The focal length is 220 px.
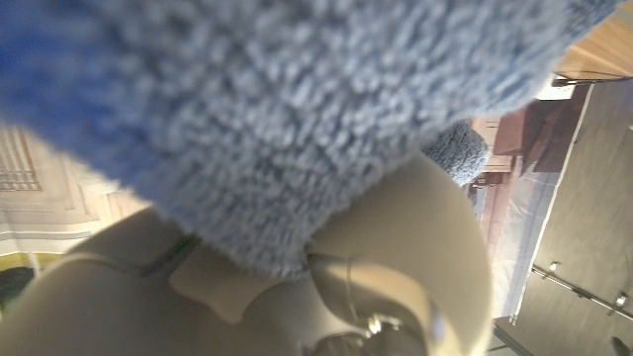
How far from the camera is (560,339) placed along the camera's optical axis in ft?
4.913

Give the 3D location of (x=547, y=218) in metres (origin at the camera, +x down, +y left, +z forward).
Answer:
(0.121, -0.889, 0.829)

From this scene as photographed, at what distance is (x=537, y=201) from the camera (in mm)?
791

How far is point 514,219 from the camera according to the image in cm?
78.0

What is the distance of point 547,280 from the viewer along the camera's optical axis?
1546 mm

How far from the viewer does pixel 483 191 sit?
0.705m

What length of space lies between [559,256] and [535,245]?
1.057 m

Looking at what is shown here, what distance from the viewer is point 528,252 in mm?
847

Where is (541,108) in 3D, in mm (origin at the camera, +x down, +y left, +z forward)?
(-219, -723, 692)

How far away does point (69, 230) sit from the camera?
0.426 meters

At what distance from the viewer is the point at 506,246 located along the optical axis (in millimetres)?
802

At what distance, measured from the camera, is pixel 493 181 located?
708 mm

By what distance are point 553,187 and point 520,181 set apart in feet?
0.587

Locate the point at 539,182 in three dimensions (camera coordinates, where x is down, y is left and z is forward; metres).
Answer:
(-0.003, -0.799, 0.771)
